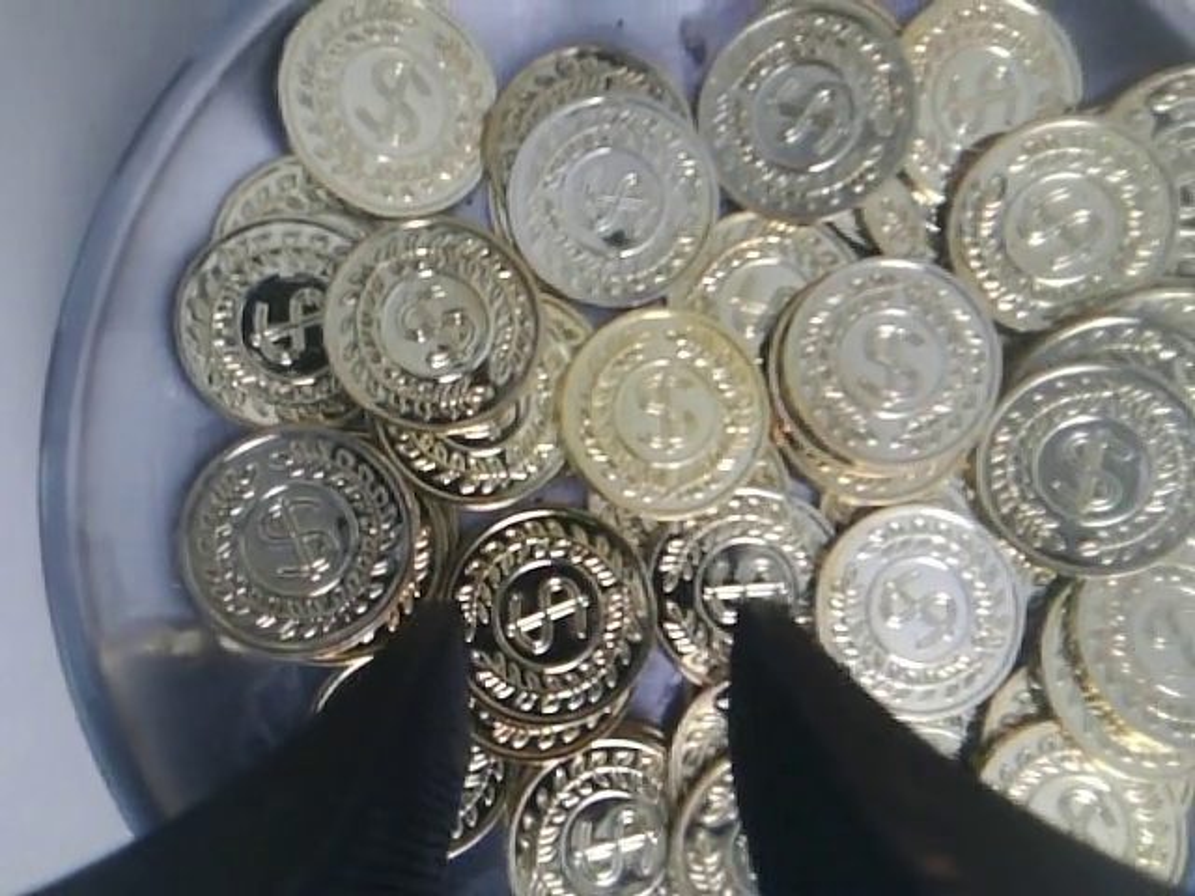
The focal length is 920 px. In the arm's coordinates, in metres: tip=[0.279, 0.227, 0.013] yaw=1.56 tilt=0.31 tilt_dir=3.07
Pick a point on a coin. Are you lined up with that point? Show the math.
Coin: at (387, 88)
Going straight down, the gripper lands at: (598, 619)
Offset right in the picture ≈ -0.033 m
Offset up in the picture ≈ 0.082 m
Picture right, in the arm's axes = (cos(yaw), sin(yaw)) = (cos(1.56), sin(1.56)) = (0.011, 1.000)
Picture up, in the arm's axes = (-sin(yaw), cos(yaw)) = (-1.000, 0.011)
Move = offset right × picture right + offset up × picture up = -0.033 × (0.011, 1.000) + 0.082 × (-1.000, 0.011) = (-0.082, -0.032) m
Target = tip + move = (0.279, 0.227) + (-0.082, -0.032) = (0.197, 0.195) m
Distance to move = √((-0.082)² + (-0.032)²) = 0.088 m
Lined up (within 0.02 m)? 0.088 ≥ 0.02, so no
